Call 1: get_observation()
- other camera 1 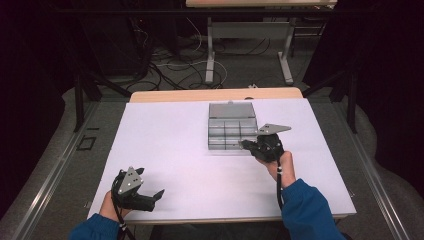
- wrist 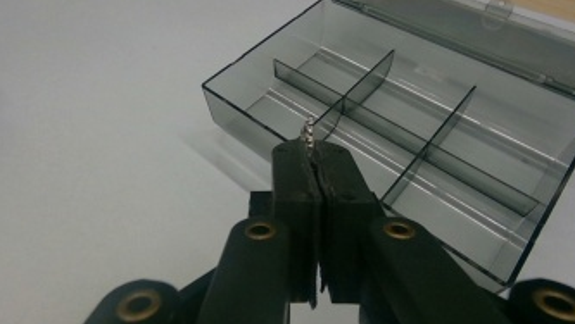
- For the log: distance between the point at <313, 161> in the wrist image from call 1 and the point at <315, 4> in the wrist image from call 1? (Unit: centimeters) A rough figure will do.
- 20 centimeters.
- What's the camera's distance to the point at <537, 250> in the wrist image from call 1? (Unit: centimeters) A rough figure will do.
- 20 centimeters.
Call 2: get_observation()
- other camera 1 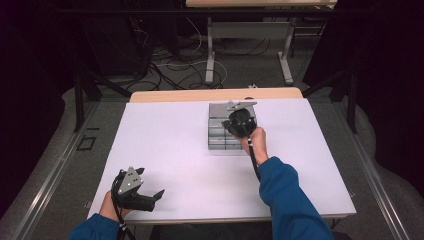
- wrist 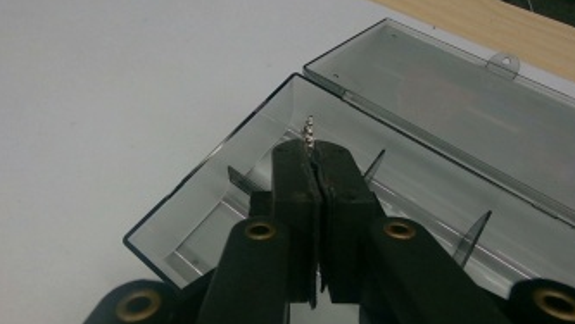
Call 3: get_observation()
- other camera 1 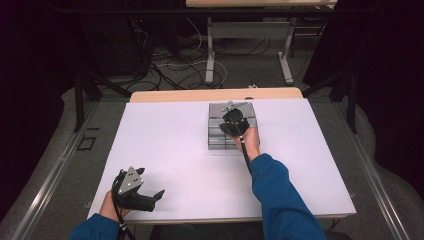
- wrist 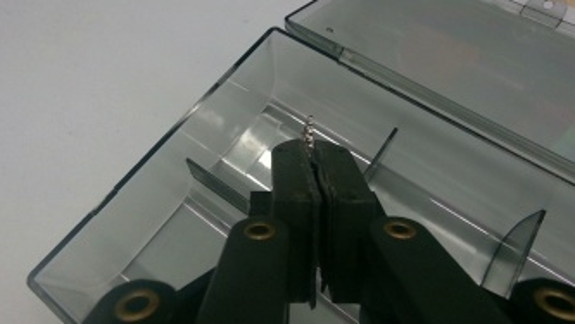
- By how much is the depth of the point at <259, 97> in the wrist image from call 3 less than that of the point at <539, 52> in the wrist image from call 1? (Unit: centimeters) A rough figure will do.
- 12 centimeters.
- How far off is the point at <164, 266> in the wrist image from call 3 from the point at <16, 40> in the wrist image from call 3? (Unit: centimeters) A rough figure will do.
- 16 centimeters.
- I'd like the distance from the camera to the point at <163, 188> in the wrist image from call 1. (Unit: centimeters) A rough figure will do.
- 23 centimeters.
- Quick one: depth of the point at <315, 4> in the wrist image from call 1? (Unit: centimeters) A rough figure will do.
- 27 centimeters.
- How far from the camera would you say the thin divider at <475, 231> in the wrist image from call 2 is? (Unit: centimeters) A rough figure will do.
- 19 centimeters.
